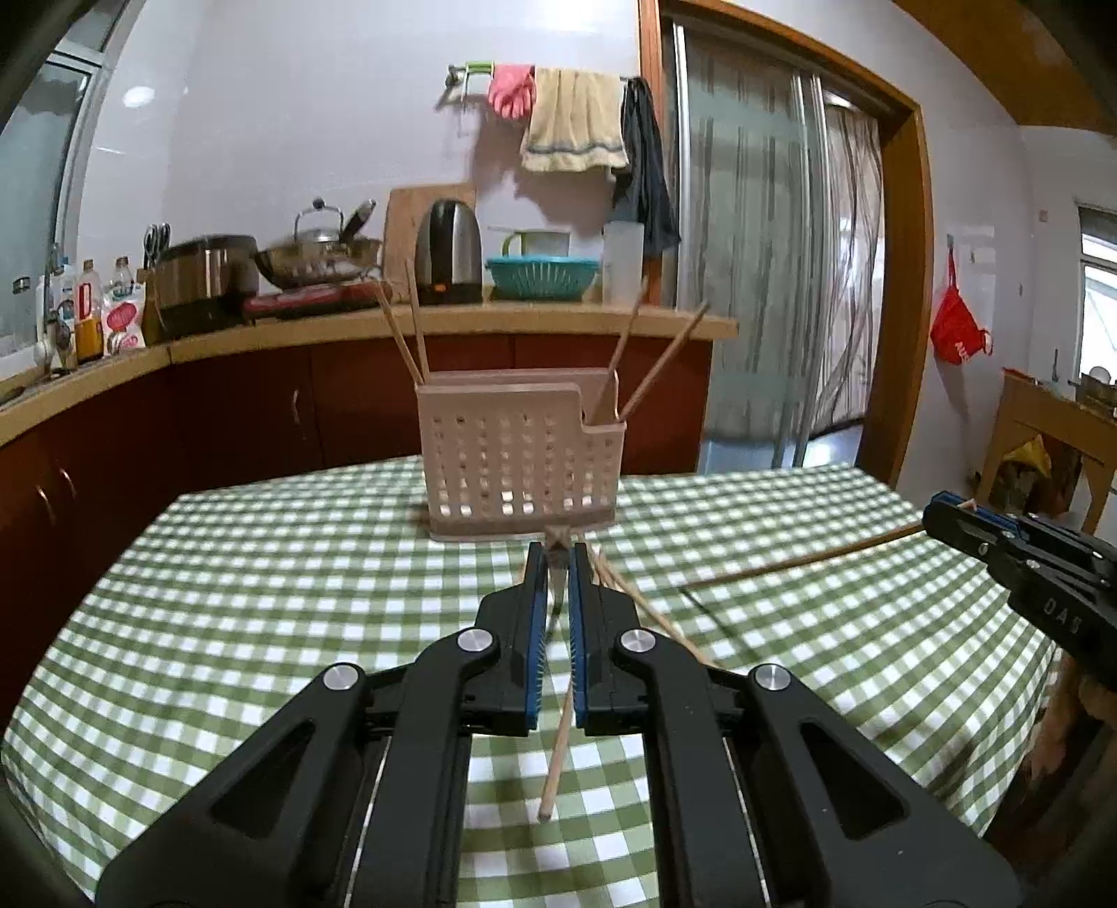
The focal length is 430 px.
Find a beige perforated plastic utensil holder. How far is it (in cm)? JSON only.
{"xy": [514, 462], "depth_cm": 36.6}
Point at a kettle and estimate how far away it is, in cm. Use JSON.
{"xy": [447, 244], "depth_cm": 75.1}
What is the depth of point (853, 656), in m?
0.237
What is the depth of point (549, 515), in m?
0.394
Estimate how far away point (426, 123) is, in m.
0.957
